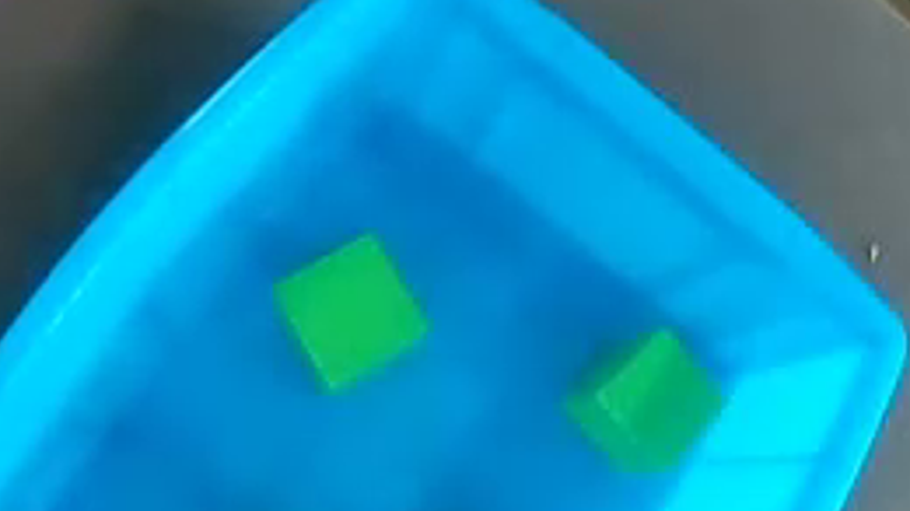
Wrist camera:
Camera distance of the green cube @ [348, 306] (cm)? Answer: 17.3
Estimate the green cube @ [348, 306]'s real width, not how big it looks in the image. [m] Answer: 0.029
